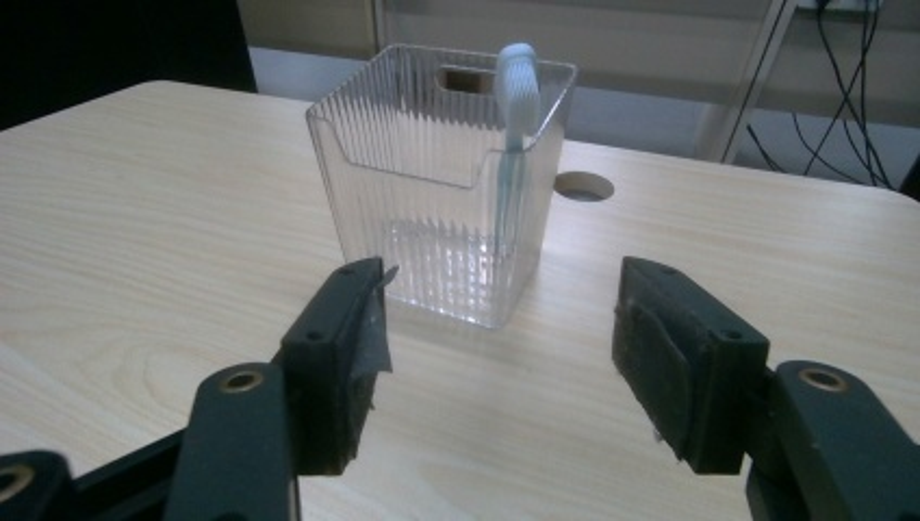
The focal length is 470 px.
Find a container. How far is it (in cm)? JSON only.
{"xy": [406, 126], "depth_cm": 29.5}
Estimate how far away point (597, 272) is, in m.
0.29
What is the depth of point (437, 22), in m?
1.50
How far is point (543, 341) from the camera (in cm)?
24.9
